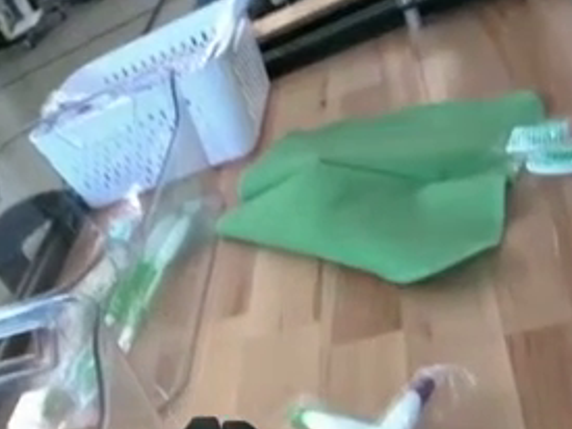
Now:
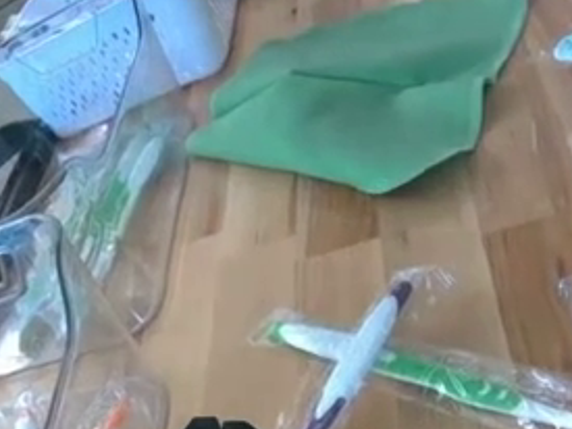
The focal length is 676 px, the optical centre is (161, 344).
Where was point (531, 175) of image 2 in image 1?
[553, 280]
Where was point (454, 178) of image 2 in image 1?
[477, 275]
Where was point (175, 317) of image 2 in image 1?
[199, 395]
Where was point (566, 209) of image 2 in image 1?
out of view
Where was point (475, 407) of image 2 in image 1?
out of view
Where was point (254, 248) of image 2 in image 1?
[279, 332]
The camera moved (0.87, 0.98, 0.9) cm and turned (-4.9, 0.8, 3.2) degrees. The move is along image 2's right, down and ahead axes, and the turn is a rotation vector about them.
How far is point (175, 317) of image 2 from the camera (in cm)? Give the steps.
Match in image 1: (199, 395)
Lens distortion: small
With the camera's turn undone = (199, 395) rotated by (4.9, -0.8, -3.2) degrees = (191, 335)
Parallax in y = 335 - 317 = 18 px
Pixels from centre = 335 - 344 = -9 px
Depth = (focal length * move down - pixels from centre * move ahead) / parallax = (676 * 0.98 - (-9) * 0.9) / 18 = (662.48 - (-8.1)) / 18 = 670.58 / 18 = 37.3 cm
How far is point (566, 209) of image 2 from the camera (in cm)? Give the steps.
Match in image 1: out of view, so can't triangulate
Depth: about 28.3 cm
